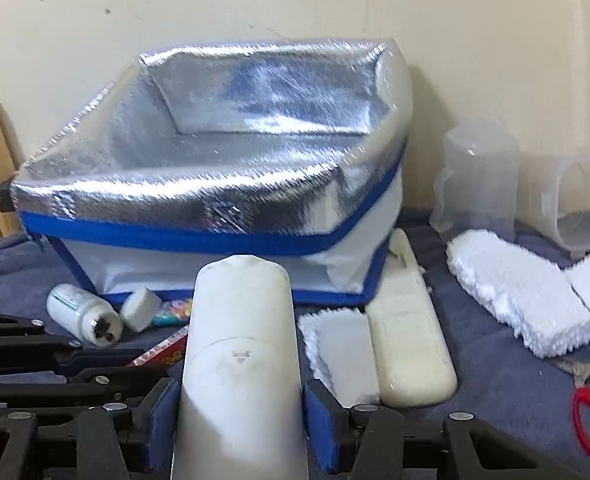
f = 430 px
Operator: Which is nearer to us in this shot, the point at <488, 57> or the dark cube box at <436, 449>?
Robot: Not visible
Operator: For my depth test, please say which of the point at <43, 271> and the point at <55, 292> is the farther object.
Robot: The point at <43, 271>
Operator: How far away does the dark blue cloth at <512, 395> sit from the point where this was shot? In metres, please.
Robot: Roughly 0.221m
